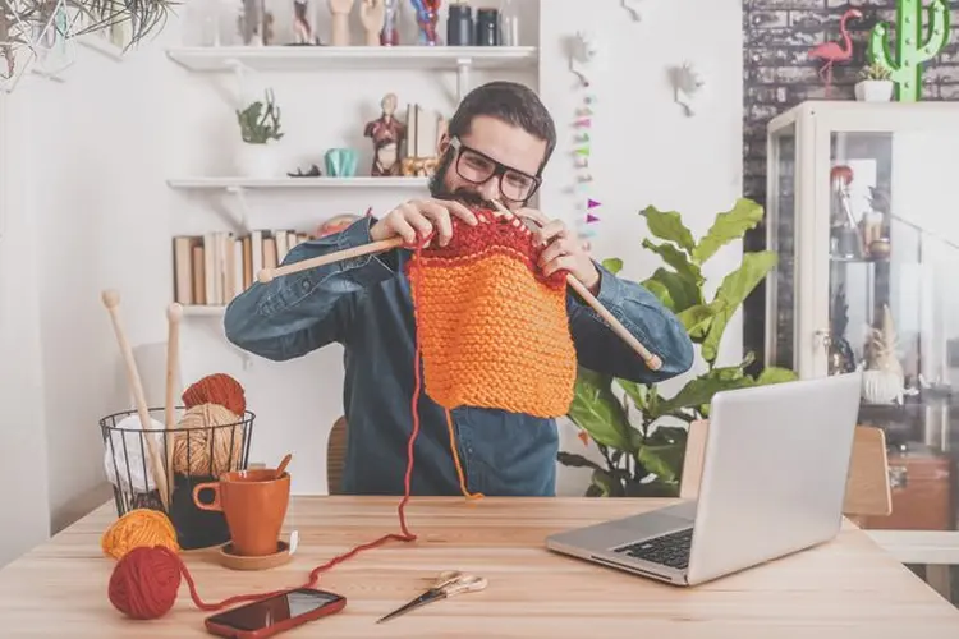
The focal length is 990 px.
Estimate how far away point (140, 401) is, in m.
1.220
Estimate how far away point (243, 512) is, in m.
1.148
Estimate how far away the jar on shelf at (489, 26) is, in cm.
322.1
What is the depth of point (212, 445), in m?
1.246
